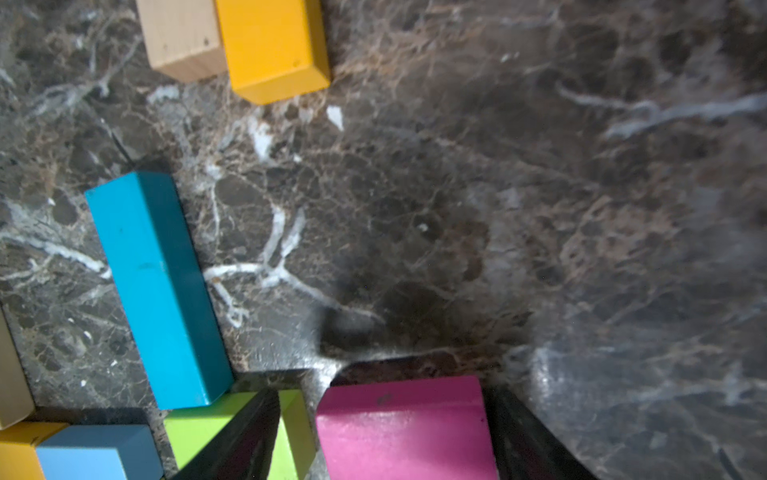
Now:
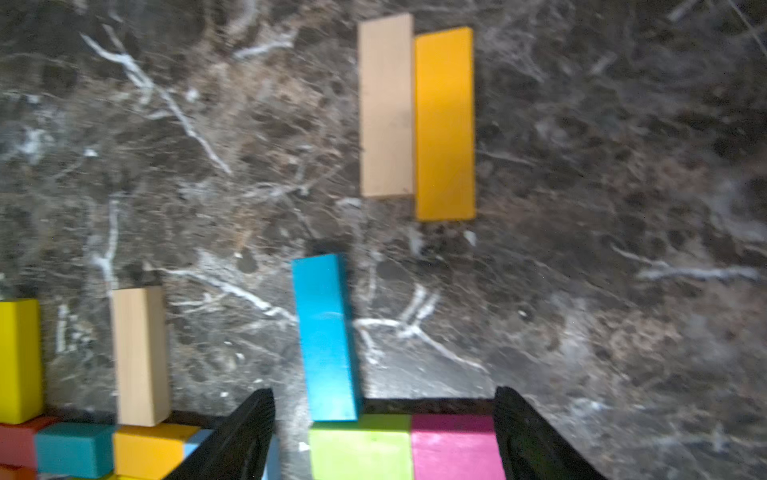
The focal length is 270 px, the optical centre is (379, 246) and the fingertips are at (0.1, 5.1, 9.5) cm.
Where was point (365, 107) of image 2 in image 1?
out of view
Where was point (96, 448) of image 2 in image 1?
out of view
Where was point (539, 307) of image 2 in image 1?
[447, 214]
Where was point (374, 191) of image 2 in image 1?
[165, 54]
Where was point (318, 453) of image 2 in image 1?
[176, 448]
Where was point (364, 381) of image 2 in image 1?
[232, 351]
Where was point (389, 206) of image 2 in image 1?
[216, 89]
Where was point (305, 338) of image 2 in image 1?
[125, 301]
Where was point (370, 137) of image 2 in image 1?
out of view
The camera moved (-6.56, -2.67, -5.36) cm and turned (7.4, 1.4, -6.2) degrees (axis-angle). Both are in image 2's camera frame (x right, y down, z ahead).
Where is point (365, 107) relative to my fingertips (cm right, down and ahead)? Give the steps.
Match in image 1: out of view, so can't triangulate
Depth by eye ≈ 15.1 cm
Right of the camera ≈ -0.8 cm
Down from the camera ≈ -7.2 cm
From the fingertips = (right, down, depth) - fingertips = (-0.8, -7.2, 15.1) - (0.1, 5.1, 9.5) = (-0.9, -12.3, 5.6) cm
Would closing now pinch that exact spot? no
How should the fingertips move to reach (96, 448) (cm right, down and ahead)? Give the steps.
Match in image 1: out of view, so can't triangulate
Depth by eye ≈ 19.7 cm
Right of the camera ≈ -20.8 cm
Down from the camera ≈ 13.8 cm
From the fingertips = (right, down, depth) - fingertips = (-20.8, 13.8, 19.7) - (0.1, 5.1, 9.5) = (-20.9, 8.7, 10.2) cm
Would closing now pinch that exact spot? no
